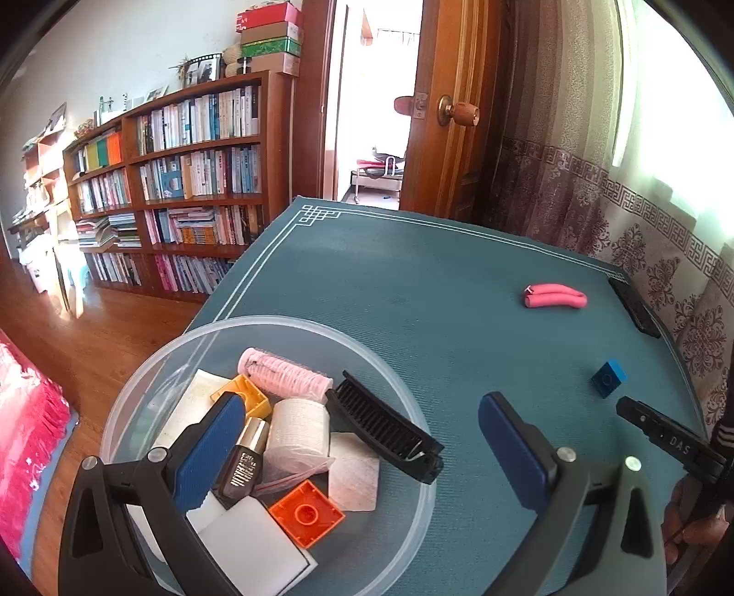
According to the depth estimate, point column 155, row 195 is 1025mm from the camera.
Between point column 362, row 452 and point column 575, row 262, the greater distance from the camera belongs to point column 575, row 262.
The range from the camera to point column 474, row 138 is 641mm.
